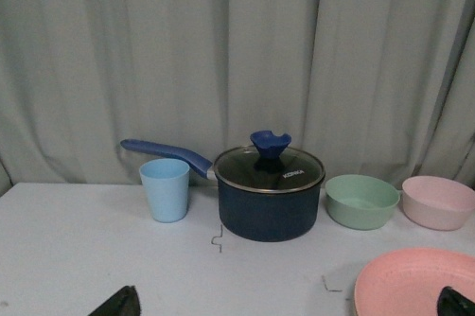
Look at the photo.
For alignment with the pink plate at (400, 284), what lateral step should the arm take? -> Right by 184 mm.
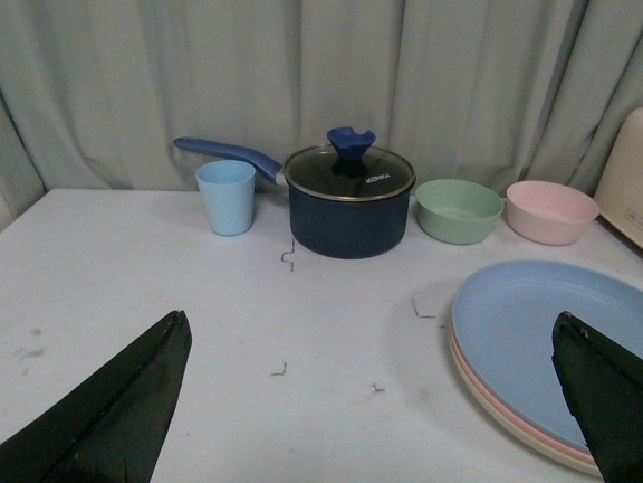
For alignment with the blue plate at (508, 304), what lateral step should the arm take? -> Right by 190 mm.
